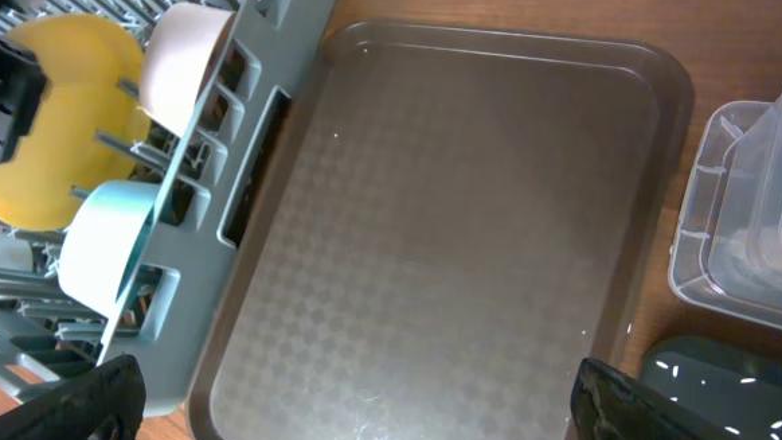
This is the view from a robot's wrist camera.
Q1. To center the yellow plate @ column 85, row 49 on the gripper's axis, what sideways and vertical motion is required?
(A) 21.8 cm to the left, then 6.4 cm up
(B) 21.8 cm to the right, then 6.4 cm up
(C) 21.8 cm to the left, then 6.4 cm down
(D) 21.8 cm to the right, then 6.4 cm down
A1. A

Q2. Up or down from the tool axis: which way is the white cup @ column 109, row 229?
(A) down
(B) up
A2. A

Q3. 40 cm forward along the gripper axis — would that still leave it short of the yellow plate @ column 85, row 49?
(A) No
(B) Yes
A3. A

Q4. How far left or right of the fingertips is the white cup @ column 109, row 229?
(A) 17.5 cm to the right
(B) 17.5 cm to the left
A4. B

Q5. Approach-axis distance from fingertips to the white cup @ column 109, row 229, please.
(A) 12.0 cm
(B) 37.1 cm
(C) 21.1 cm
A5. C

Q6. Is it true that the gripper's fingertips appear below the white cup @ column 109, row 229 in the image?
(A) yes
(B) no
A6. A

